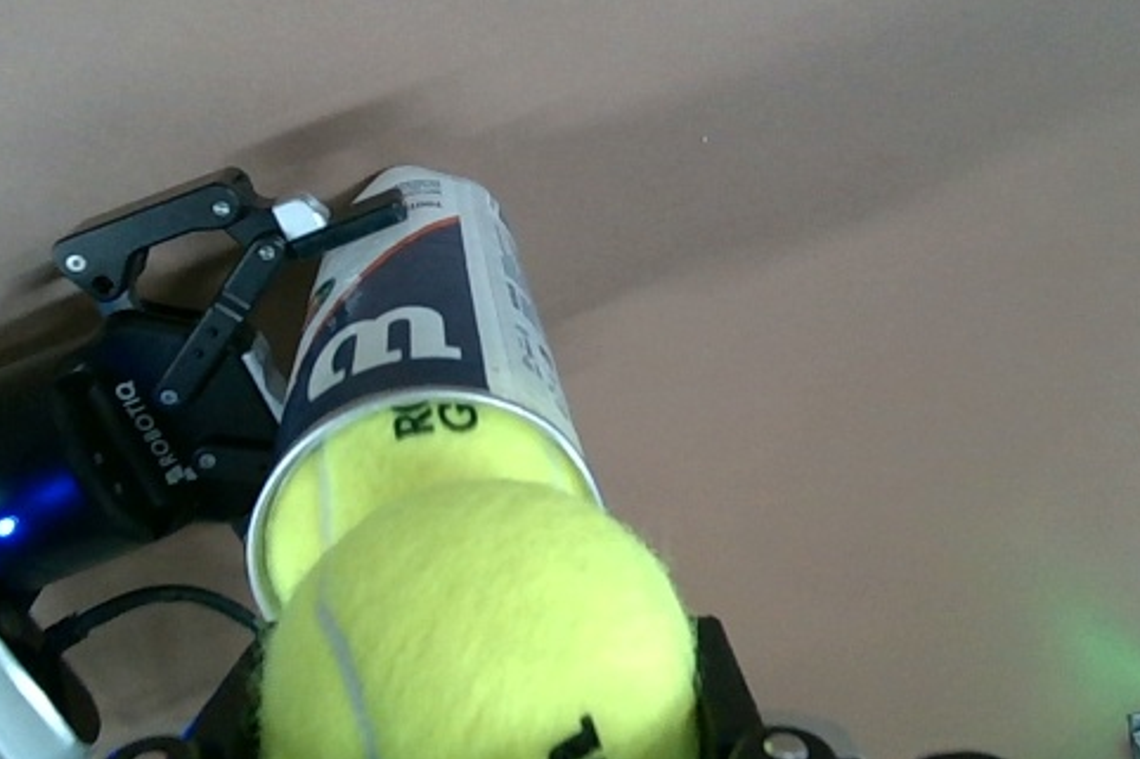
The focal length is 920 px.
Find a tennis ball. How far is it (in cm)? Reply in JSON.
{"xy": [481, 701], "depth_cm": 11.2}
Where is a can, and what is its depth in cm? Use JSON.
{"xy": [422, 310], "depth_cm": 23.6}
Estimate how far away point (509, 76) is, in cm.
35.7
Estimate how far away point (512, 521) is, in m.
0.130
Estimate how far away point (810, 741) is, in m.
0.111
